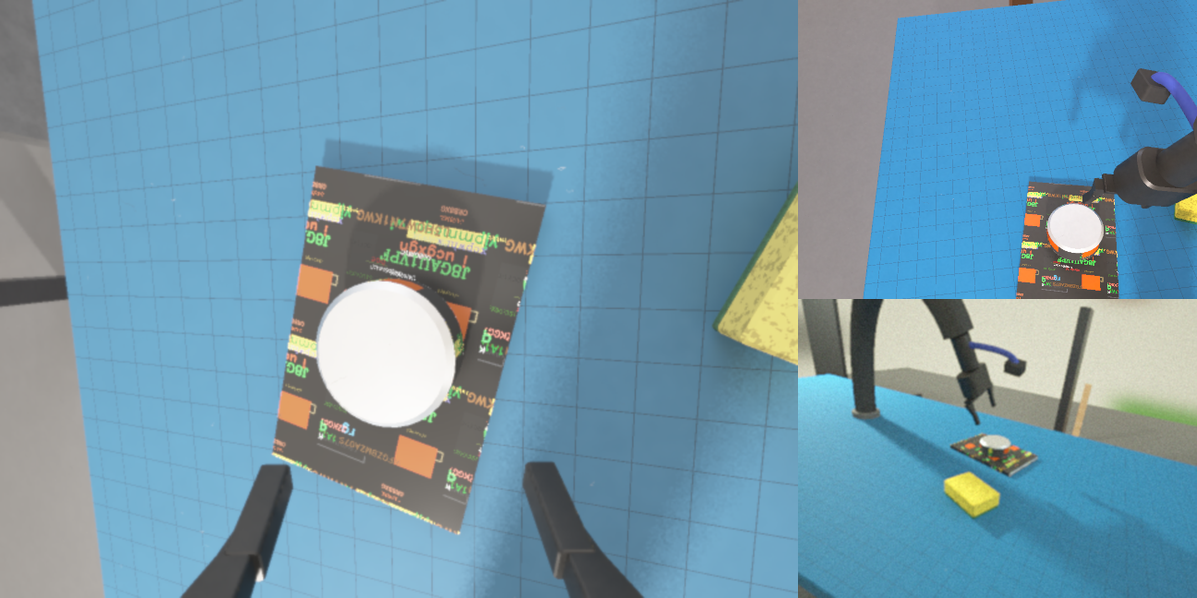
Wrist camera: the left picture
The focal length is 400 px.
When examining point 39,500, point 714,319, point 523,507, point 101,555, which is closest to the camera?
point 714,319

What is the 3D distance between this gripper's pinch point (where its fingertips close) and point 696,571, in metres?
0.211

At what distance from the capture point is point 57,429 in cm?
165.4

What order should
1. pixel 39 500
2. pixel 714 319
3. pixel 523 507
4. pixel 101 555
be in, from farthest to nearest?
pixel 39 500
pixel 101 555
pixel 523 507
pixel 714 319

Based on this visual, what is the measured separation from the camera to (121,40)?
31.3 cm

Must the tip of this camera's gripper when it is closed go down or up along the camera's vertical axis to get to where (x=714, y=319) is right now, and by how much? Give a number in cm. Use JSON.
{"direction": "up", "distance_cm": 4.8}

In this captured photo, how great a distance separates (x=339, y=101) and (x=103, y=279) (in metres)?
0.267

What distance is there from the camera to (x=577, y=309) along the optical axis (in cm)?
22.8

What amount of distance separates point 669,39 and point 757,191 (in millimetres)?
87

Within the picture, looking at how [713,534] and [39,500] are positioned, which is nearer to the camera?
[713,534]

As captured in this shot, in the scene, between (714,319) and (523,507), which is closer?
(714,319)

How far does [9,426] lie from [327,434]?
2.296m

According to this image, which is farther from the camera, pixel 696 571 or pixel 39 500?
pixel 39 500

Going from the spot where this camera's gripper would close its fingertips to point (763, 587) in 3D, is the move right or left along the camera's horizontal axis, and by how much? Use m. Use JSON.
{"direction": "right", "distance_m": 0.194}

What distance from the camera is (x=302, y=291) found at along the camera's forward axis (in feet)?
0.898

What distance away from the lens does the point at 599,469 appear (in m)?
0.234

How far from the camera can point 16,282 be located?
1191 mm

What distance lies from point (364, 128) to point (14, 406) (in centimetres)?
229.2

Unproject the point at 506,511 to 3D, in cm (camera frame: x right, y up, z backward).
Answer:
(7.0, -13.7, -25.6)

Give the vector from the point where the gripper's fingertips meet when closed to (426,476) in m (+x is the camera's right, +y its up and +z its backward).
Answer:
(0.016, -0.057, -0.127)

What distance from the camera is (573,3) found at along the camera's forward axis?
21.0 centimetres

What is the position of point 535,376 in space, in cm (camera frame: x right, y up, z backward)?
(8.3, -4.7, -24.0)

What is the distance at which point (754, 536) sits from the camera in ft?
0.697

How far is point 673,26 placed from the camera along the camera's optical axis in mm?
197

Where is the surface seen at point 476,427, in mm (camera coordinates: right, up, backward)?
(48, -80, -245)

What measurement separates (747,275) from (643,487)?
0.128 metres

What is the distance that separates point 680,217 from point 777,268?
4.8 centimetres
